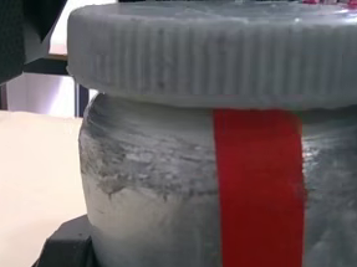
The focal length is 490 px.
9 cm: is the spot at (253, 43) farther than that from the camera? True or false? false
